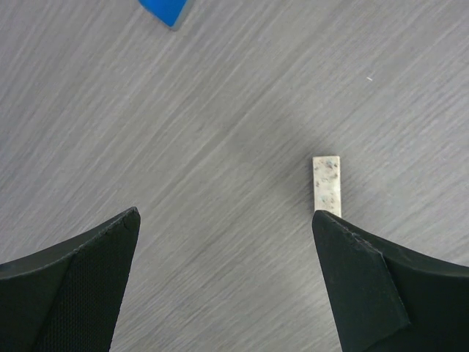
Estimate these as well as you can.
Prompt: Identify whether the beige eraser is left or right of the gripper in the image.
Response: Right

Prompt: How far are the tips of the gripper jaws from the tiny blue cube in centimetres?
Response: ~19.6 cm

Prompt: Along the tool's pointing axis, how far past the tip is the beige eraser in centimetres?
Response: ~6.8 cm

